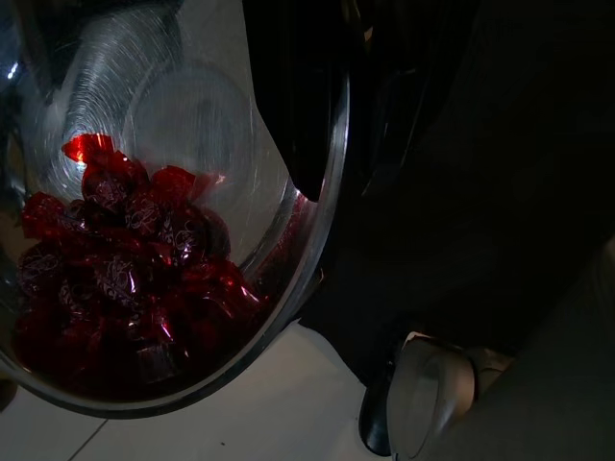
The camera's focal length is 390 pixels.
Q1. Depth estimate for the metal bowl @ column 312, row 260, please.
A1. Roughly 98 mm.

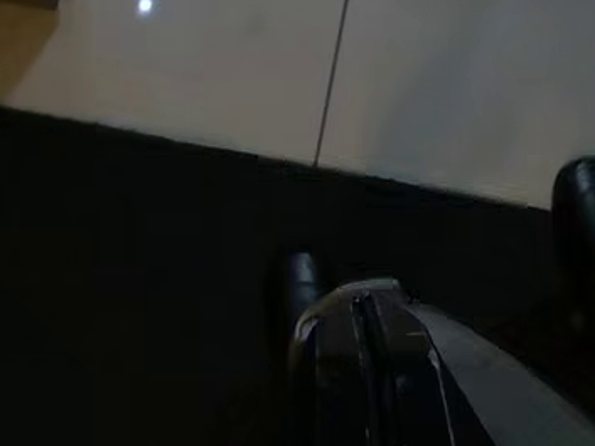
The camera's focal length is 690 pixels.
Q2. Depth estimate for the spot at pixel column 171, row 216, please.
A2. Roughly 681 mm.

